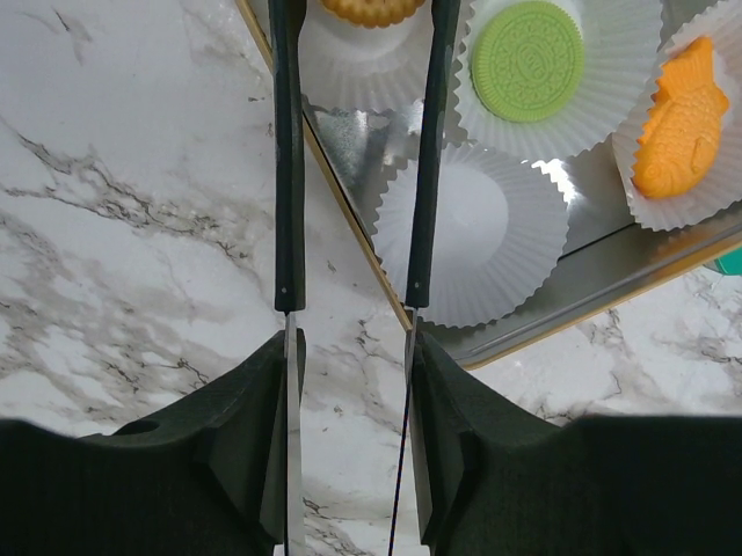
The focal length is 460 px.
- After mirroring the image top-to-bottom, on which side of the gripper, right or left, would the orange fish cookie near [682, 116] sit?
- right
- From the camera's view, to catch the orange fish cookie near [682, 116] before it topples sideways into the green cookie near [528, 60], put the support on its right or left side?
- left
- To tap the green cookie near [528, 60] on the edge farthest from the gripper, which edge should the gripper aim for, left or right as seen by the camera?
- right
